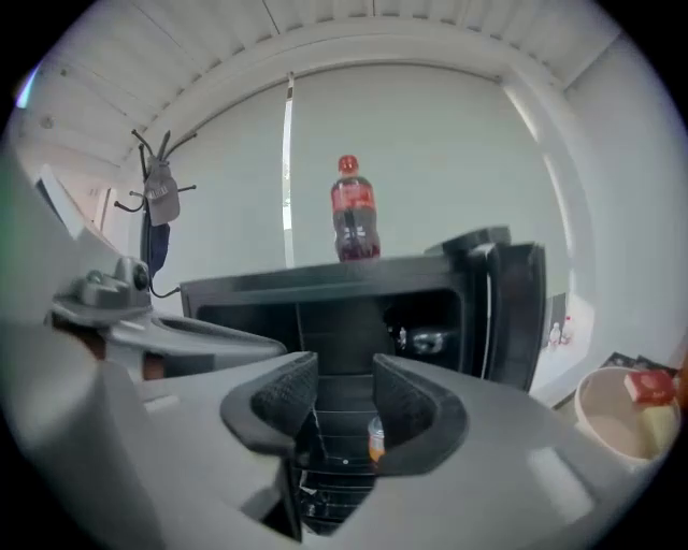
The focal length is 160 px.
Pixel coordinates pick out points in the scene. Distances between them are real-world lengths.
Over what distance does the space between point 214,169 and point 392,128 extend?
45.10 inches

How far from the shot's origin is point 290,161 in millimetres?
736

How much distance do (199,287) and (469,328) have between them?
12.39 inches

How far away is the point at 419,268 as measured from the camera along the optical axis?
0.142 meters

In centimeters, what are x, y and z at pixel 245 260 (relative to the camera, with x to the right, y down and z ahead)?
(-52.2, -7.6, 77.7)

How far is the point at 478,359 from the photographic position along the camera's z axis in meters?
0.130

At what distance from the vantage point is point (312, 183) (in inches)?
28.51

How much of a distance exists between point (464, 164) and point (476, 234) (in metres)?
0.891

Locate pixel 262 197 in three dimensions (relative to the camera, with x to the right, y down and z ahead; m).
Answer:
(-0.433, -0.413, 0.759)

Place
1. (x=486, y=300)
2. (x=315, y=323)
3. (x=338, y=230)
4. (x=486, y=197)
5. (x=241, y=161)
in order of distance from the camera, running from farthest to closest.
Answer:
1. (x=241, y=161)
2. (x=486, y=197)
3. (x=315, y=323)
4. (x=338, y=230)
5. (x=486, y=300)

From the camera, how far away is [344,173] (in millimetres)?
208

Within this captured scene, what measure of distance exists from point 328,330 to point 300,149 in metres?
0.896

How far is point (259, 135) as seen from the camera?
29.90 inches

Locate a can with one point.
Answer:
(376, 438)

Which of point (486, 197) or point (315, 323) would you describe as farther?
point (486, 197)

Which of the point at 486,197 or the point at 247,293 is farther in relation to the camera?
the point at 486,197

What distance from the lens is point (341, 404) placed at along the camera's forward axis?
464 millimetres

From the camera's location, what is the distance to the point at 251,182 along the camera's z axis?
768 mm
